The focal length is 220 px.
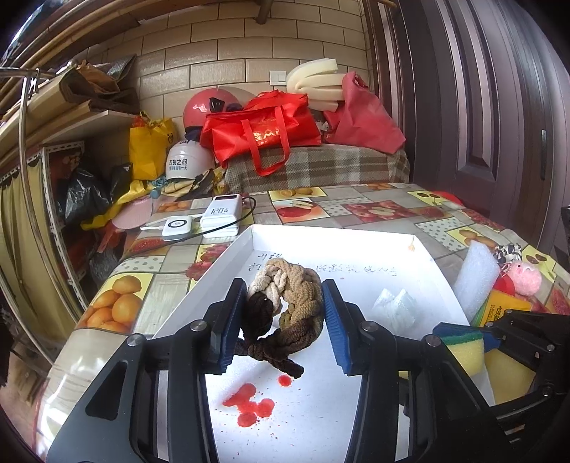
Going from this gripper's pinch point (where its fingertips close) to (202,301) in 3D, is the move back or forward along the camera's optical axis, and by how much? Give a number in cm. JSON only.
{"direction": "forward", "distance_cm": 7.9}

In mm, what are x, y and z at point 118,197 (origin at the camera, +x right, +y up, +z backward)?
(-644, 138, -682)

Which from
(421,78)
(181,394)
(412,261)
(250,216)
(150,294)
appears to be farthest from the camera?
(421,78)

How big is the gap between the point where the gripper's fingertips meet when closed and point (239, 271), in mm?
165

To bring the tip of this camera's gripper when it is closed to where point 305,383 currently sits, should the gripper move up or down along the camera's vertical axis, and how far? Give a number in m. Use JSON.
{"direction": "down", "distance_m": 0.082}

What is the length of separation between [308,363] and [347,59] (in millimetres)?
1332

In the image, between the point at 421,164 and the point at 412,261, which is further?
the point at 421,164

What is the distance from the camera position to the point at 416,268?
0.254 metres

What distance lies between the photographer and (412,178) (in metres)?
0.822

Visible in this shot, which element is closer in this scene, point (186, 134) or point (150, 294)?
point (150, 294)

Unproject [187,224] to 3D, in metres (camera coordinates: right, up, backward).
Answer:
(-0.188, 0.017, -0.409)

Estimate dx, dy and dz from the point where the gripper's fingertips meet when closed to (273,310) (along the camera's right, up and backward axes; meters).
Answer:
(-0.004, -0.005, 0.024)

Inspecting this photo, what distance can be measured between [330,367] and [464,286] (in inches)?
6.03

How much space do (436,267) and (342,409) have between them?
0.182m

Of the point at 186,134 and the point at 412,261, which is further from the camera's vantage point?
the point at 186,134

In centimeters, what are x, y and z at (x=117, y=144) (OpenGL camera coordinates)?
(-83.4, 44.5, -80.9)

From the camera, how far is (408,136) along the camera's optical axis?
2.574 ft

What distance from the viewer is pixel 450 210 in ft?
1.538

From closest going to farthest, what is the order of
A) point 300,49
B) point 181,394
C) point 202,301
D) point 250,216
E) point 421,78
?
point 181,394 < point 202,301 < point 250,216 < point 421,78 < point 300,49

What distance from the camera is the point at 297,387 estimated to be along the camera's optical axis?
0.137m

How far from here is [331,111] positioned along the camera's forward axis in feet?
2.682

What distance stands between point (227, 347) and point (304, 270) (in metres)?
0.061

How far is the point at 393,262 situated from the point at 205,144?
2.400 feet

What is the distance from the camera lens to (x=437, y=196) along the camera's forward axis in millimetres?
570

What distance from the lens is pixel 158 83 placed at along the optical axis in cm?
77.1

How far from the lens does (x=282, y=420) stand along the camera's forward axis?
0.111m

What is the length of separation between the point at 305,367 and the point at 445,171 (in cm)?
104.3
